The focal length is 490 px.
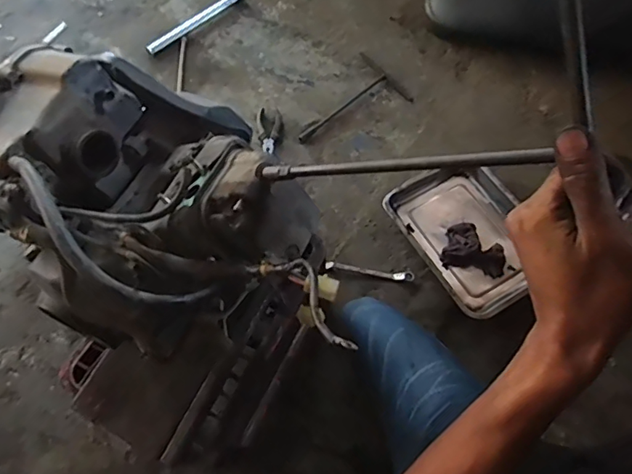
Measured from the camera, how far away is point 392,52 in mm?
1379

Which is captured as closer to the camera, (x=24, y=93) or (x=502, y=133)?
(x=24, y=93)

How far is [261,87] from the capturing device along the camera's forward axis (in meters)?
1.338

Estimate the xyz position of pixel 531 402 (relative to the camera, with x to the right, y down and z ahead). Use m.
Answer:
(0.139, 0.107, 0.318)

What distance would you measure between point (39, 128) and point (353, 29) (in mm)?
1086

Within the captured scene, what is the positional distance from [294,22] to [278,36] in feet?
0.220

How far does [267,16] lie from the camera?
1436 mm

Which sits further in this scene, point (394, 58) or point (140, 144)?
point (394, 58)

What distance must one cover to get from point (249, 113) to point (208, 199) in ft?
2.812

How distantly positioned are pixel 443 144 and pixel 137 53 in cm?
86.7

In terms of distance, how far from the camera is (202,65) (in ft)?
4.452

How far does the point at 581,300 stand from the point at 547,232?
1.73 inches

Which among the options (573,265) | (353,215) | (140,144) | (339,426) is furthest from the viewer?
(353,215)

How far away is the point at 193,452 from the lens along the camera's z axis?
75.1 cm

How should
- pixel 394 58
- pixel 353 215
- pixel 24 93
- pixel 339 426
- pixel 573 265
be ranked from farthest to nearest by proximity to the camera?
1. pixel 394 58
2. pixel 353 215
3. pixel 339 426
4. pixel 24 93
5. pixel 573 265

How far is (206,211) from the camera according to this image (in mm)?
498

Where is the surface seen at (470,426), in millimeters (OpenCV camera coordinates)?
(109, 134, 346)

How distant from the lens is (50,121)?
1.727 feet

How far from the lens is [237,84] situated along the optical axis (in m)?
1.339

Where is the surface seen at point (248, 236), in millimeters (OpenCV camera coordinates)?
(-68, 0, 498)

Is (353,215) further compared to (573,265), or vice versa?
(353,215)

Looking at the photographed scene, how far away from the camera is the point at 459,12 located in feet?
4.612

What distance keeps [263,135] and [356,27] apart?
450 mm
